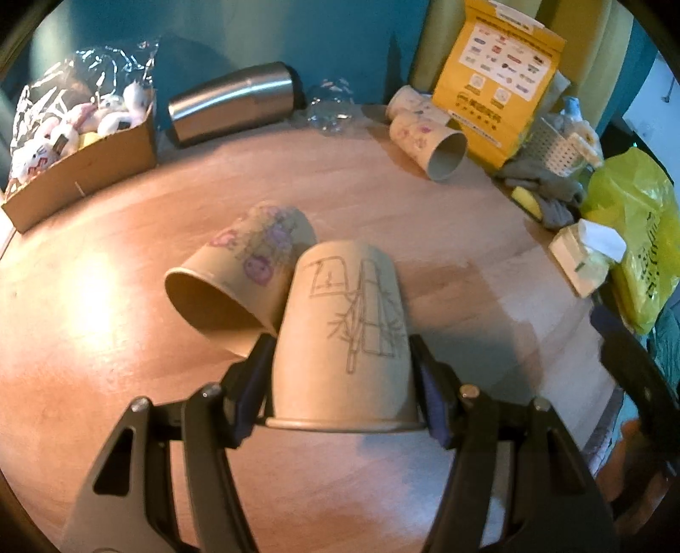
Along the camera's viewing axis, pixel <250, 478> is 5 in out.
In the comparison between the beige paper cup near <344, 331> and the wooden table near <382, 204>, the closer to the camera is the beige paper cup.
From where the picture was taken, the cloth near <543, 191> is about 11 in away.
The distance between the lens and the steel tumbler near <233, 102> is 9 in.
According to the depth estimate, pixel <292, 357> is 4 in from the camera.
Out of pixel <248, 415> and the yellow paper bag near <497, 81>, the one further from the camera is the yellow paper bag near <497, 81>.
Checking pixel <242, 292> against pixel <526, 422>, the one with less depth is pixel <526, 422>.
